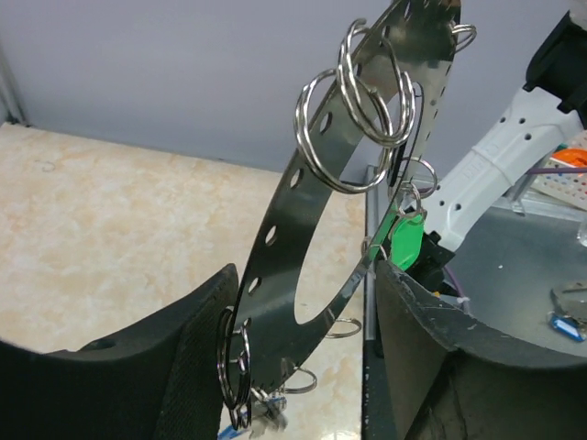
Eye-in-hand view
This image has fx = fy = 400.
Is the point at column 491, row 258 further back in the scene than the point at column 275, row 284? Return JSON.
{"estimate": true}
Can you tell how far the point at column 501, row 72 is from the camera (cm)? Return JSON.
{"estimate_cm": 63.7}
The point at column 218, row 335 or the point at column 156, row 398: which one is nearer the camera? Return JSON.
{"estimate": "point at column 156, row 398"}
The point at column 102, row 254 is how far from the camera (cm)? Return JSON.
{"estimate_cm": 57.9}
Under 20 cm from the camera, the point at column 106, row 257? Return JSON.
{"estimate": false}
